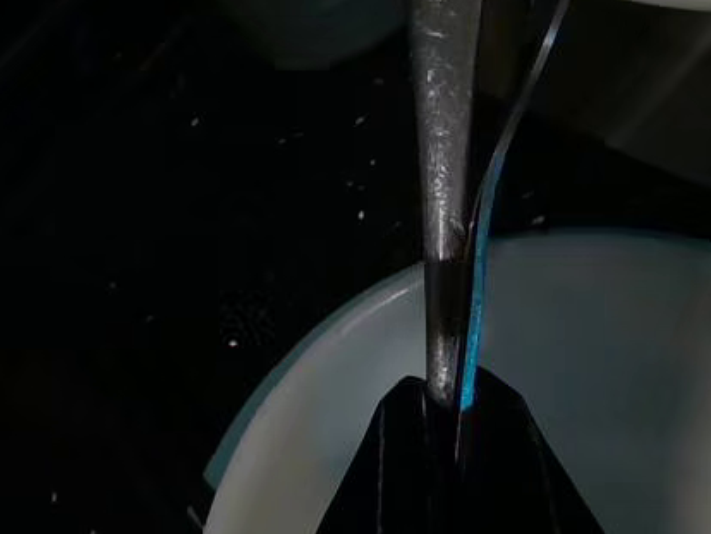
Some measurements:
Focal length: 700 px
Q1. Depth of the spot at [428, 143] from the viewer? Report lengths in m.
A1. 0.09 m.

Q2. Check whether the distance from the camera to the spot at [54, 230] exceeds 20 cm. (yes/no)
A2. Yes.

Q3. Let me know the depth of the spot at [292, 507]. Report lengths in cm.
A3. Its depth is about 17 cm.

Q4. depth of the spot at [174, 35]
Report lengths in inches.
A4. About 16 in.

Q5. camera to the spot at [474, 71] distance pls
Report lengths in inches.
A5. It's roughly 3 in from the lens.

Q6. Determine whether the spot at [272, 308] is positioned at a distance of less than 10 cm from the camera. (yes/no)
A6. No.

